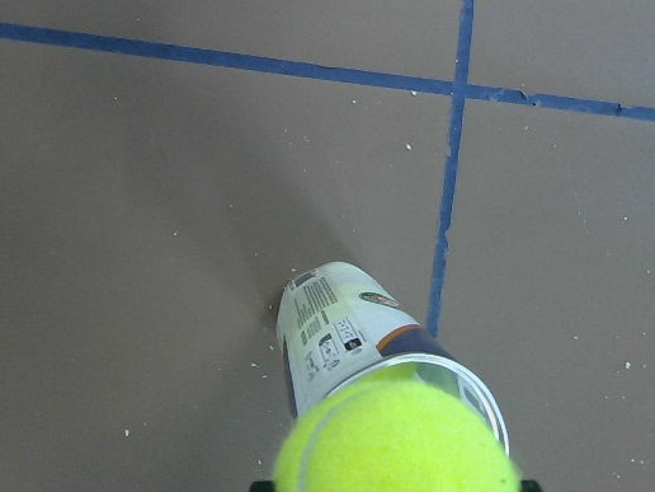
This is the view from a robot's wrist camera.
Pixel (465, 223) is 0.000m above the work surface.
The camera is 0.406m above the work surface.
